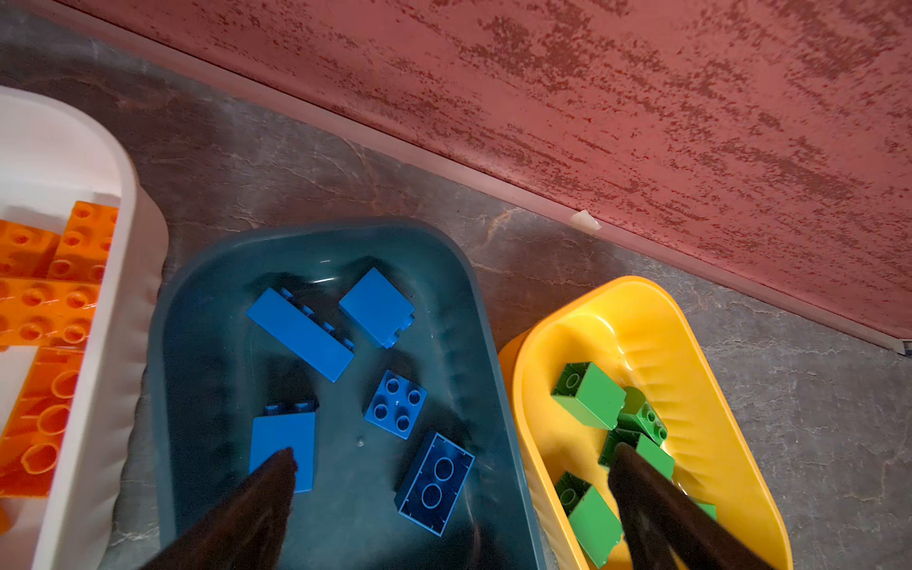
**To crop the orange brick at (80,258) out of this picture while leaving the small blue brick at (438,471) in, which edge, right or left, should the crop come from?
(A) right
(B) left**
B

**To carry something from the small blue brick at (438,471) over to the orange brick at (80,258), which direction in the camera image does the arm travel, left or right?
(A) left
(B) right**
A

